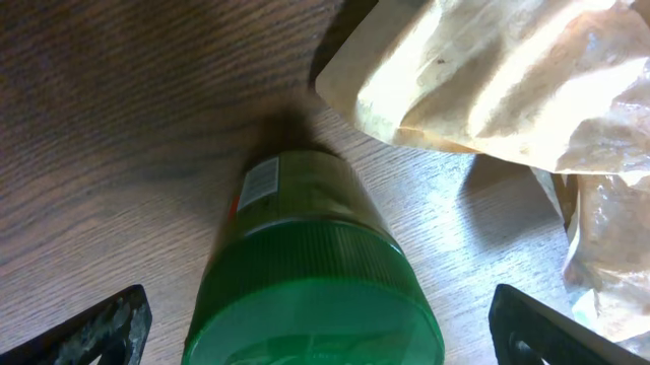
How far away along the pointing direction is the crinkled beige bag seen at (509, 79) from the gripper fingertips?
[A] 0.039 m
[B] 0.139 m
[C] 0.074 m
A
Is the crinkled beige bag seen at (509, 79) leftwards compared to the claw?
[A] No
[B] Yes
A
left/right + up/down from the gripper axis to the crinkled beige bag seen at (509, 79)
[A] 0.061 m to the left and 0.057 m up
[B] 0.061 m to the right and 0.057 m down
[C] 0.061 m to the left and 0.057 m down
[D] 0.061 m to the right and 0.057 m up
D
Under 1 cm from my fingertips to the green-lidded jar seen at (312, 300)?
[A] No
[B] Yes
A
